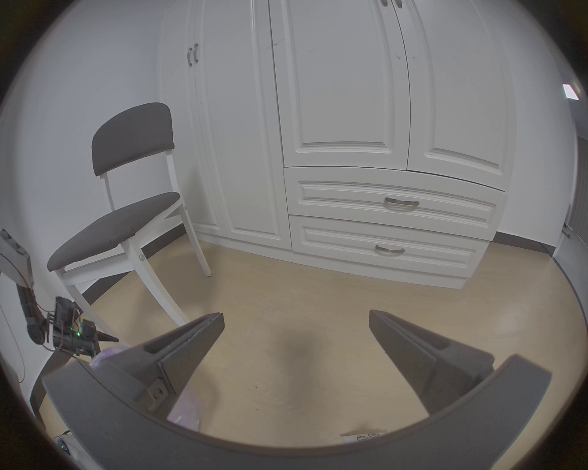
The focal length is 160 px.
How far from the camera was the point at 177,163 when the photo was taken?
0.736 meters

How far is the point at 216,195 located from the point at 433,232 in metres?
0.933

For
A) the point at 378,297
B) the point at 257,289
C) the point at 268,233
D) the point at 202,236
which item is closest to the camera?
the point at 378,297

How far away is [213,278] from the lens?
0.708 metres

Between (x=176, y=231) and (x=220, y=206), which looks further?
(x=176, y=231)

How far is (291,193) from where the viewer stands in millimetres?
575

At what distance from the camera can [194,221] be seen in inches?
36.78

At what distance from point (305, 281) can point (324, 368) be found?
1.149 ft

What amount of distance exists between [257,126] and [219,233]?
0.620 metres

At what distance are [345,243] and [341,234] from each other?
42mm

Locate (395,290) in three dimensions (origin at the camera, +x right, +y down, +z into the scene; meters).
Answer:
(0.414, 0.223, 0.556)

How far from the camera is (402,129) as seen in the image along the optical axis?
0.339 m

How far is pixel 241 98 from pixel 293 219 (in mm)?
510

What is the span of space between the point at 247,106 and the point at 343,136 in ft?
1.177

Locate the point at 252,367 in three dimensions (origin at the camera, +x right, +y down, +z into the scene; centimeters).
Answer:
(-11.9, 38.0, 36.8)

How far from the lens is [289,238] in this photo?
2.278 ft

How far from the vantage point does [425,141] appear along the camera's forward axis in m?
0.326

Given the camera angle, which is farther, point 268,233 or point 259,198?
point 268,233

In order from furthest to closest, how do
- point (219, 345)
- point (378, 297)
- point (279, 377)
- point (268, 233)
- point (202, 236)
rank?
point (202, 236) > point (268, 233) > point (378, 297) > point (219, 345) > point (279, 377)

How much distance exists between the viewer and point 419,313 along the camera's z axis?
1.462 ft

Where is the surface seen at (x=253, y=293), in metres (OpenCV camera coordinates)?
(-0.164, 0.238, 0.622)

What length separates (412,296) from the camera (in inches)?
20.36

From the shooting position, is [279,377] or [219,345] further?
[219,345]
